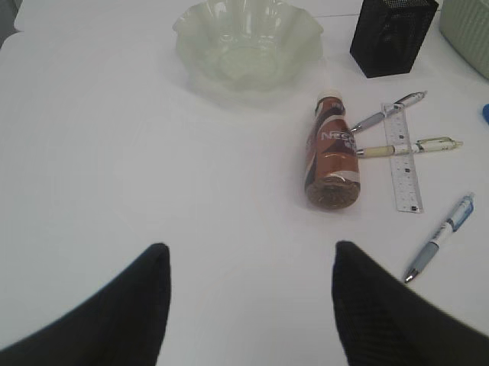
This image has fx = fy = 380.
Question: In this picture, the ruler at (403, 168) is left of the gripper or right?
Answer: right

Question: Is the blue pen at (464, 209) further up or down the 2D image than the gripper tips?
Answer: up

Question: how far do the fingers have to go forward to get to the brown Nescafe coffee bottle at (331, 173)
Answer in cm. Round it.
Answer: 25

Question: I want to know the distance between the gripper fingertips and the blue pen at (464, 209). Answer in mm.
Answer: 373

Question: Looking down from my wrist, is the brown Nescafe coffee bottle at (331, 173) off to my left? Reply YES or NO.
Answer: NO

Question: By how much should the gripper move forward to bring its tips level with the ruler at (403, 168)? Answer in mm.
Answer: 321

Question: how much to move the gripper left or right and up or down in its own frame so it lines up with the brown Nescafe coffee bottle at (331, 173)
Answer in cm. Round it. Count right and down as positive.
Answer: [8, 6]

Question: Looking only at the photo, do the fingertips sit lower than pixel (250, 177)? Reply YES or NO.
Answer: YES

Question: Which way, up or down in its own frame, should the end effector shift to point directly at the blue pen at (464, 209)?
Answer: down

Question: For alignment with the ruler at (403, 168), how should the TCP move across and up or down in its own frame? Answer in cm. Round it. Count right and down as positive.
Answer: [18, 9]

